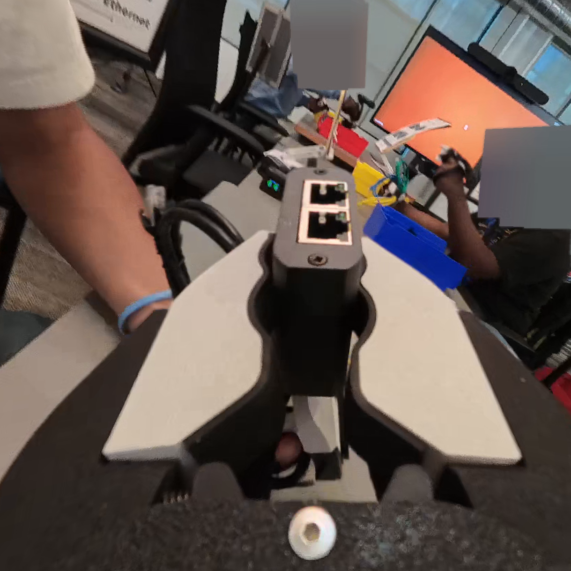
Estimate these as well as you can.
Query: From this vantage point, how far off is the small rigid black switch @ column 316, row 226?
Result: 101 millimetres
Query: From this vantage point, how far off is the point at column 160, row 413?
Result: 71 millimetres
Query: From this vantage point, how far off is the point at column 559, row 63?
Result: 4229 millimetres
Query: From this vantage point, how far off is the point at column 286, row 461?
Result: 218 millimetres
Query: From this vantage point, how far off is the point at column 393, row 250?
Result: 1025 millimetres
